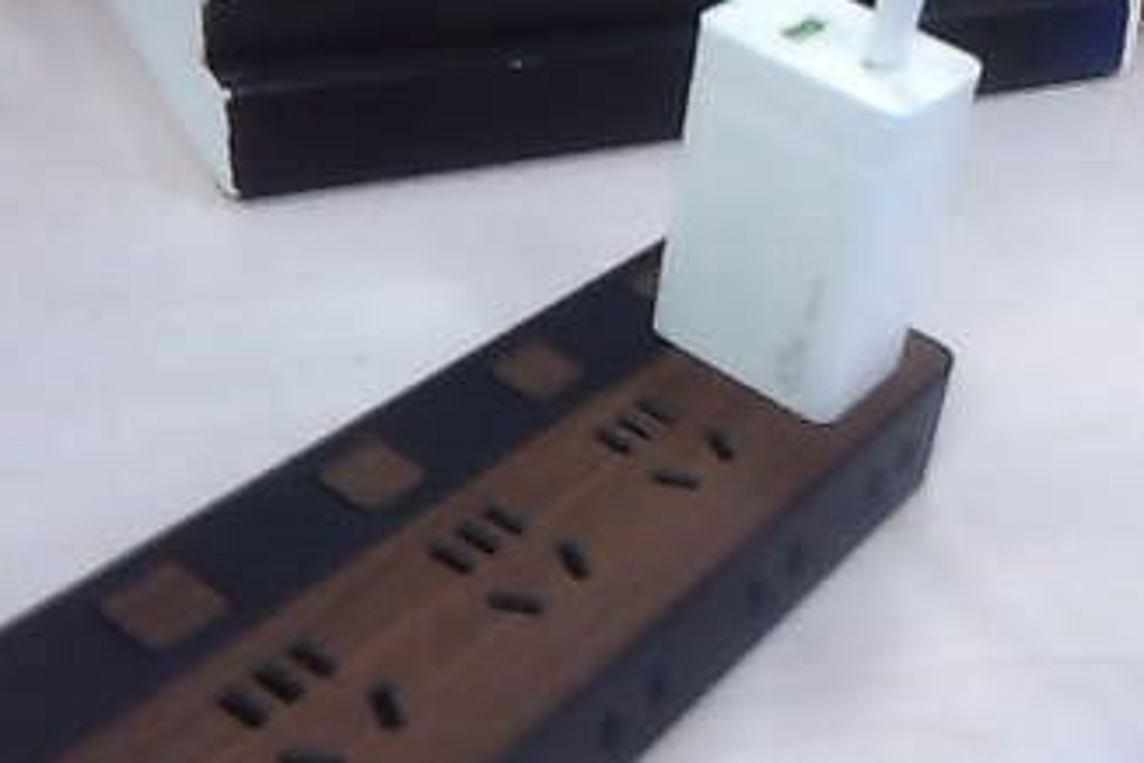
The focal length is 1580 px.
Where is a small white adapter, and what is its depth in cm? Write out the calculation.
Pixel: (816, 152)
Opposite edges: (745, 379), (852, 5)
Size in pixels = √((852 − 745)² + (379 − 5)²) = 389 px
Actual size ≈ 7.1 cm
Depth = focal length × actual size ÷ size in pixels = 1580 × 7.1 ÷ 389 = 28.8 cm
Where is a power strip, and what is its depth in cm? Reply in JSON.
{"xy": [278, 743], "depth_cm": 21.9}
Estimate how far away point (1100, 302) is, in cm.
41.1
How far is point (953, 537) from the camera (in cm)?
32.8
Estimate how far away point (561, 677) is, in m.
0.238
